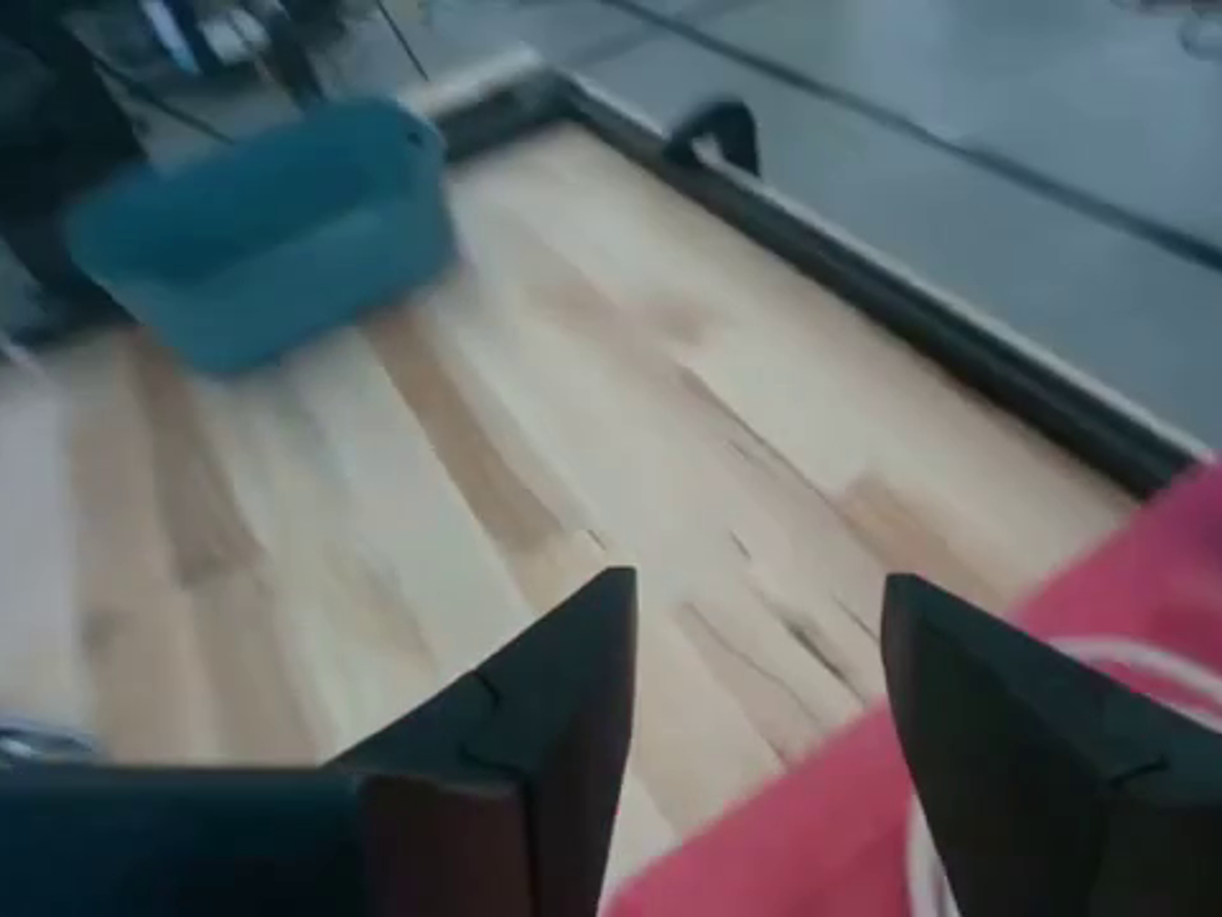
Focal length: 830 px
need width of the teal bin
18.2 cm

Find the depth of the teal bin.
55.5 cm

